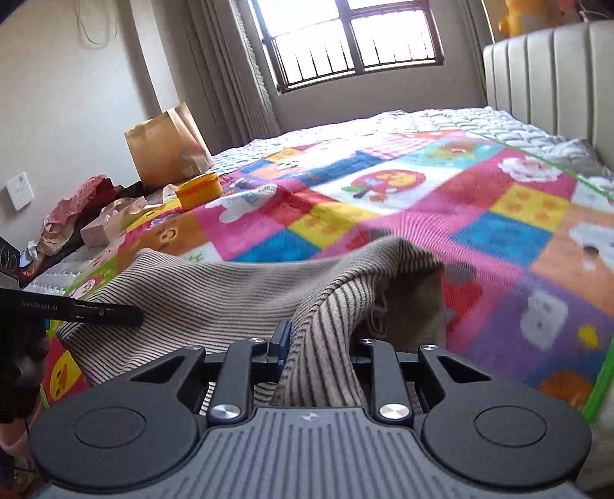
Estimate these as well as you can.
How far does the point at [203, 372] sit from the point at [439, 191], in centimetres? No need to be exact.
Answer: 38 centimetres
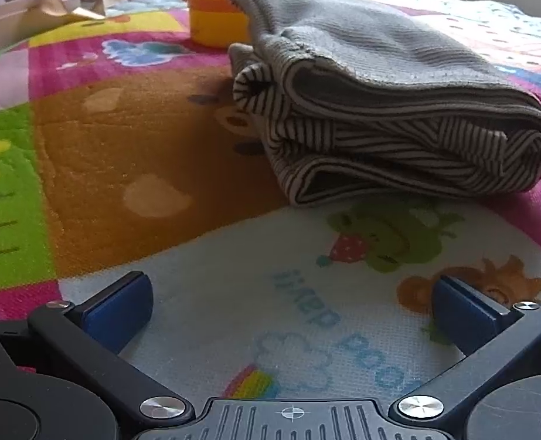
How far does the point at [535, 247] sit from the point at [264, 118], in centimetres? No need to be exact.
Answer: 14 centimetres
